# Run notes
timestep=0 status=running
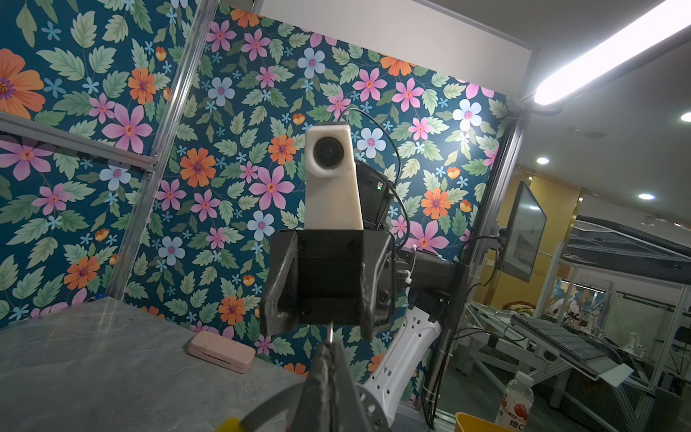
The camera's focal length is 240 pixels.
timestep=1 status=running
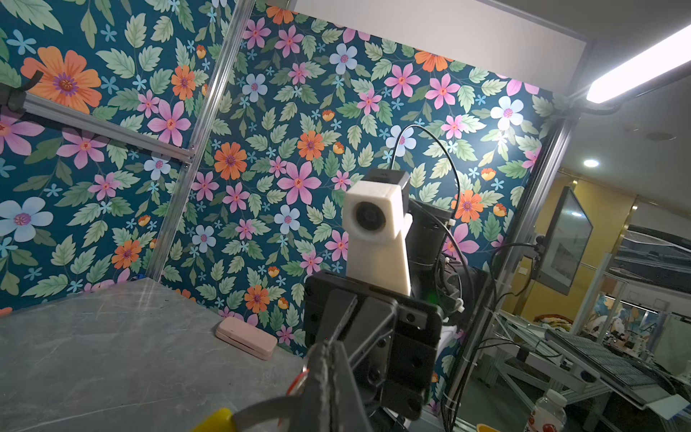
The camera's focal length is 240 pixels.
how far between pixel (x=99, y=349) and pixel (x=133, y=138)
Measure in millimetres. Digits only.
448
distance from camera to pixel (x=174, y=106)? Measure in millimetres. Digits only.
700
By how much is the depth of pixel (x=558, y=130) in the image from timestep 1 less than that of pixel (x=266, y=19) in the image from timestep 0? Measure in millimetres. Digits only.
108
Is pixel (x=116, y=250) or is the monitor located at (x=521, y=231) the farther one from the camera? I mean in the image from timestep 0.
pixel (x=116, y=250)
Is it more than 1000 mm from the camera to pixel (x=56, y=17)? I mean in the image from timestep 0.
Nope
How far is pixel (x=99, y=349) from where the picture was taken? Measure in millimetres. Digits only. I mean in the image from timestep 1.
490
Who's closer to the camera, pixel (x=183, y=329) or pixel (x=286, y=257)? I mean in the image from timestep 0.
pixel (x=286, y=257)
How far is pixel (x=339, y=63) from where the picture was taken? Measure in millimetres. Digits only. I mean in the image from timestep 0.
749
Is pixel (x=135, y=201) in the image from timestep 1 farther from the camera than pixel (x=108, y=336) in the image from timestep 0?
Yep
